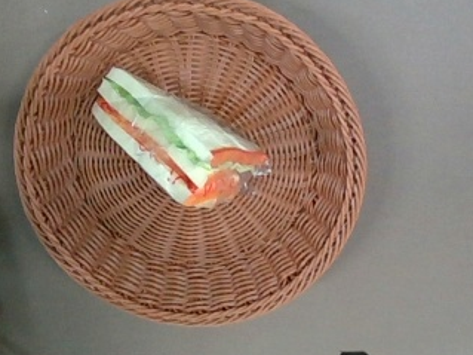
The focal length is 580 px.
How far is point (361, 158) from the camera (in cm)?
47.5
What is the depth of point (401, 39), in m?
0.499
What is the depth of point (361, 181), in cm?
48.2
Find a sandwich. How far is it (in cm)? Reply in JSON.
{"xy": [203, 164], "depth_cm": 40.1}
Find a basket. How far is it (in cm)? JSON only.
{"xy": [168, 262], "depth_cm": 55.4}
